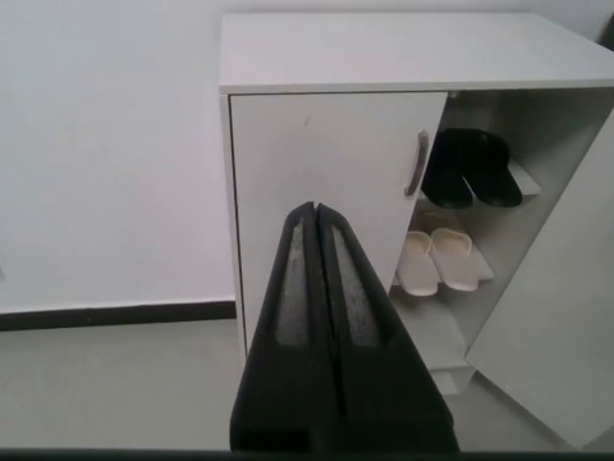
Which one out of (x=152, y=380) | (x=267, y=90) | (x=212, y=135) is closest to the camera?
(x=267, y=90)

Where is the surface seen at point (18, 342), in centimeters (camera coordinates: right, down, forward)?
(-72.1, 28.0, 100.5)

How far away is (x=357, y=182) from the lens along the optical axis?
52.6 cm

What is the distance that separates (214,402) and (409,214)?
0.656 meters

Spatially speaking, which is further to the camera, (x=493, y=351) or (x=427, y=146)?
(x=493, y=351)

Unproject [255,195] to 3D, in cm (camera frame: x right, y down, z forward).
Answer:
(-6.3, -4.2, 50.7)

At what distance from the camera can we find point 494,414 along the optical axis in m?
0.994

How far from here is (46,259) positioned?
0.889 meters

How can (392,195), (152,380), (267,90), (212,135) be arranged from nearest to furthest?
(267,90) → (392,195) → (212,135) → (152,380)

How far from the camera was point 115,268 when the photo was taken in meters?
0.935

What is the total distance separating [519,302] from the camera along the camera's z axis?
0.750 meters

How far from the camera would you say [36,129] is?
69.8 centimetres

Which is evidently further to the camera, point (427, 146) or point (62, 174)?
point (62, 174)

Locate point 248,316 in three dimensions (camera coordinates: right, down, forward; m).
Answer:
(-0.093, 0.136, 0.661)

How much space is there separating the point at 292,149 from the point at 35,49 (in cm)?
45.7

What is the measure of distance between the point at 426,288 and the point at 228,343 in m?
0.533

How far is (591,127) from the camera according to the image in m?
0.582

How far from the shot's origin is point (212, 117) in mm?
725

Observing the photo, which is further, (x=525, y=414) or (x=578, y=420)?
(x=525, y=414)

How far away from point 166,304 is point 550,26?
937mm

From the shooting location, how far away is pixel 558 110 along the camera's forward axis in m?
0.642

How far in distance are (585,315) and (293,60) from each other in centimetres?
58.1

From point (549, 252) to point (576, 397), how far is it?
0.277 metres
